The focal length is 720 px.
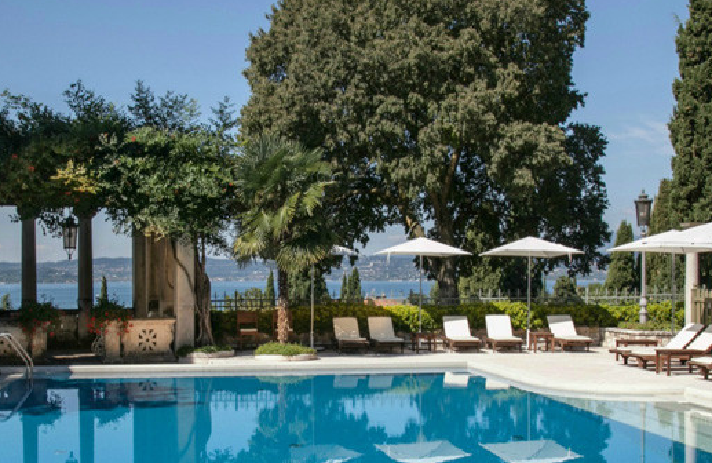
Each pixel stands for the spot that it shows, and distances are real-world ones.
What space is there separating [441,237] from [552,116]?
15.6ft

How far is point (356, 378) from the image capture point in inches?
581

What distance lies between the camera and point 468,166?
23.5 m

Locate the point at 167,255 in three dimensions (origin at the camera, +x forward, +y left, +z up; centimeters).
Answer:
(1904, 507, -64)

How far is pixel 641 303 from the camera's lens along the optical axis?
1975 centimetres

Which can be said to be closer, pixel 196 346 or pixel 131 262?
pixel 196 346

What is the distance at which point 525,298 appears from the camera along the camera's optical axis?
71.4 ft

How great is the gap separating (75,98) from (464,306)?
440 inches

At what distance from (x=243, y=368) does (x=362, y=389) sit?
2762 millimetres

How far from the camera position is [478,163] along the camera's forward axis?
23.6 meters

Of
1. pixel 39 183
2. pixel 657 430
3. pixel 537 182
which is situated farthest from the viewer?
pixel 537 182

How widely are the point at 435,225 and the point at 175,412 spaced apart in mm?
13297

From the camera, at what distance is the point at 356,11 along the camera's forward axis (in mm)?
21605

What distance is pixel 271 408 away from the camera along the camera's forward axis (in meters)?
11.5

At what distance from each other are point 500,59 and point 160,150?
10412mm

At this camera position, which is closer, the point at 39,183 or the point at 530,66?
the point at 39,183

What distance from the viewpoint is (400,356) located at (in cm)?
1681

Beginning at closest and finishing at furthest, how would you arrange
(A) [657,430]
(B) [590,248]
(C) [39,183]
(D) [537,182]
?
(A) [657,430]
(C) [39,183]
(D) [537,182]
(B) [590,248]

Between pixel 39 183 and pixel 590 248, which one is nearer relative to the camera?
pixel 39 183

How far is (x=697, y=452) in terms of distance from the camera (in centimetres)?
899

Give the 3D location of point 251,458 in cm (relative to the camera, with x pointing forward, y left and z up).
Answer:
(845, 125, -272)

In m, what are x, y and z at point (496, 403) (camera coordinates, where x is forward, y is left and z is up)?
(12.22, -2.34, -2.88)

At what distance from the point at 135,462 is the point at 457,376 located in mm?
8478
